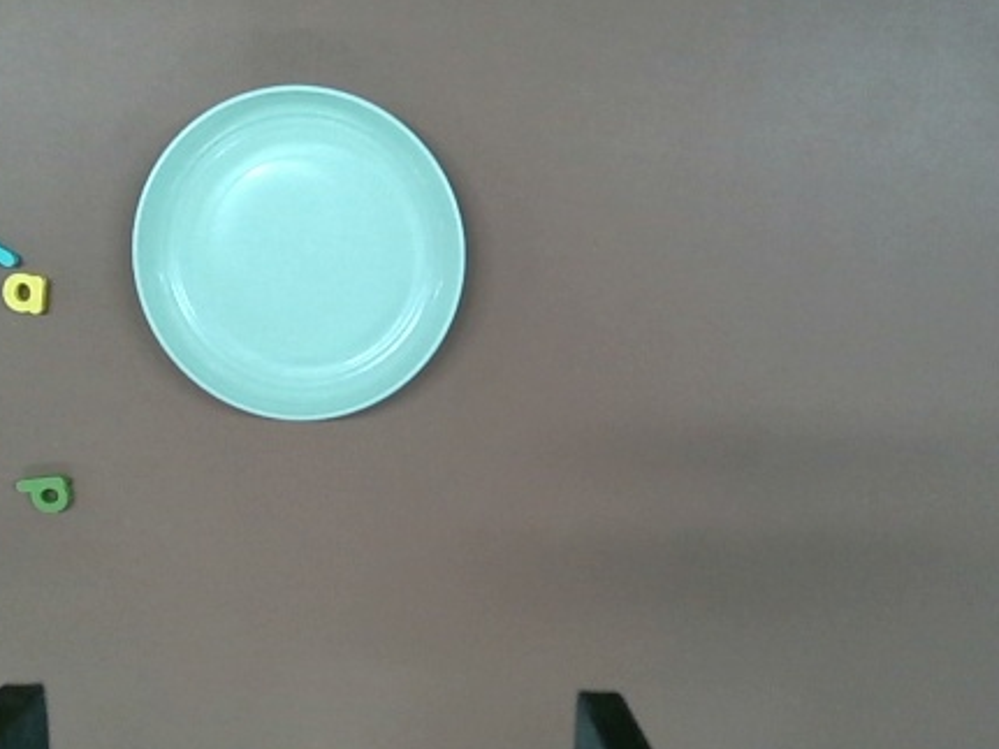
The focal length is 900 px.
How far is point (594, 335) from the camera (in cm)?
56.9
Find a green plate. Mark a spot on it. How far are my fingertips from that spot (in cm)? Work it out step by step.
Where the fingertips would meet: pixel (320, 710), depth ≈ 16.4 cm
Green plate: pixel (297, 251), depth ≈ 55.6 cm
Ahead = object depth − fingertip depth = 55.6 − 16.4 = 39.2 cm
Right of the fingertips ≈ -4.0 cm
Down from the fingertips ≈ -14.2 cm
Total distance = √(ahead² + right² + down²) = √(39.2² + (-4.0)² + (-14.2)²) = 41.9 cm
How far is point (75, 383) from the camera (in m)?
0.58
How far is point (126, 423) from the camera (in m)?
0.58
